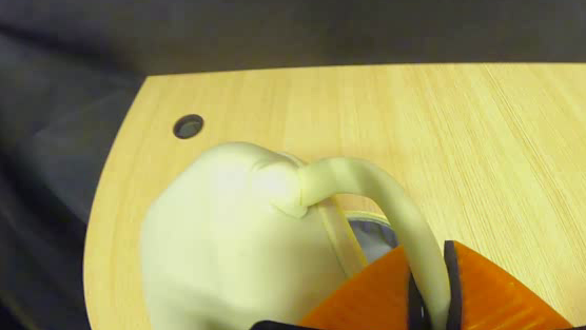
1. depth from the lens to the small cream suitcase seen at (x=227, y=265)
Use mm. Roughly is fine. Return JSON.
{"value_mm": 183}
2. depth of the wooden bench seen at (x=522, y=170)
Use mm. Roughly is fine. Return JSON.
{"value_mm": 454}
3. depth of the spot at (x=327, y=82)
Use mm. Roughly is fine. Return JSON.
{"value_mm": 653}
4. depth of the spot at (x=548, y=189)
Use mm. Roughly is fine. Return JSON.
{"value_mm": 421}
